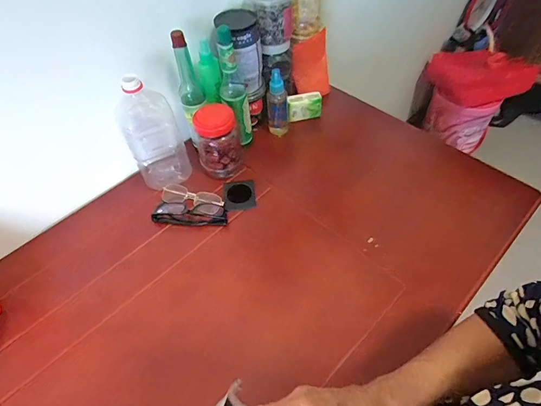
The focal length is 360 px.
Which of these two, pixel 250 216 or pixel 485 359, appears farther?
pixel 250 216

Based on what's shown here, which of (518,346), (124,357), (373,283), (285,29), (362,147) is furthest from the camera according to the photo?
(362,147)

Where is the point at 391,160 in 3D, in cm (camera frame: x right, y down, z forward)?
(27.0, -9.4, 80.5)

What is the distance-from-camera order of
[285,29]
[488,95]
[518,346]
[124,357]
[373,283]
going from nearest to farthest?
[518,346] < [124,357] < [373,283] < [285,29] < [488,95]

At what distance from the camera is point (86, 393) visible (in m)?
0.47

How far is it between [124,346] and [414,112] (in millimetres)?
1449

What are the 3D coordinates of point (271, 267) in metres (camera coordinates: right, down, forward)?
(0.002, 0.109, 0.610)

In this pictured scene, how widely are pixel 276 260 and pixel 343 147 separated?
13.88 inches

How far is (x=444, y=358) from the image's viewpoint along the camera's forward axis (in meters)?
0.33

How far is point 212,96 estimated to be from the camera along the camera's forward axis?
2.173 feet

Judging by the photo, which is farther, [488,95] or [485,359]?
[488,95]

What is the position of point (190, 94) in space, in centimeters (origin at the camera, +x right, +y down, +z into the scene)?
(-14.3, -19.2, 64.0)

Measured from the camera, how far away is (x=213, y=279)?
602 millimetres

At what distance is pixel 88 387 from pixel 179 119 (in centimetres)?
44.5

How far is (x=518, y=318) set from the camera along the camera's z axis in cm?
33.2

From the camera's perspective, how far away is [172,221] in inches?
25.19

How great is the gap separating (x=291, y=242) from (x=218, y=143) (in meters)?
0.21

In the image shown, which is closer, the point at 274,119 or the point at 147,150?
the point at 147,150

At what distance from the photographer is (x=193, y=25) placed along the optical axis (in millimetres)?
611

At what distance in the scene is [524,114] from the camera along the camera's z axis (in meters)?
1.68

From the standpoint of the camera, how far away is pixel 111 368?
493 millimetres

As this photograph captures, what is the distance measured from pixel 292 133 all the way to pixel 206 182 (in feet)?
0.72

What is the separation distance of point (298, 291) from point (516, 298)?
12.19 inches
